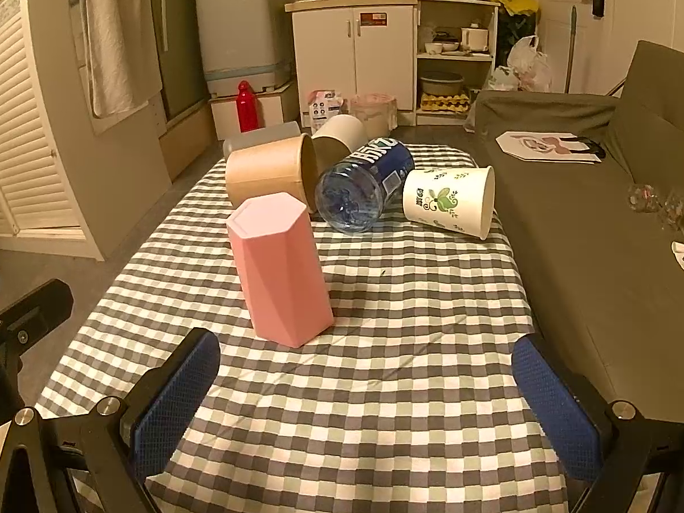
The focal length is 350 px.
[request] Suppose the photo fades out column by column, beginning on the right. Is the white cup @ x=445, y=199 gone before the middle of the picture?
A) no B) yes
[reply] B)
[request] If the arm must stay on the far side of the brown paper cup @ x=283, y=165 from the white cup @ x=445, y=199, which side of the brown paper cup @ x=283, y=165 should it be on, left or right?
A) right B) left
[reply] B)
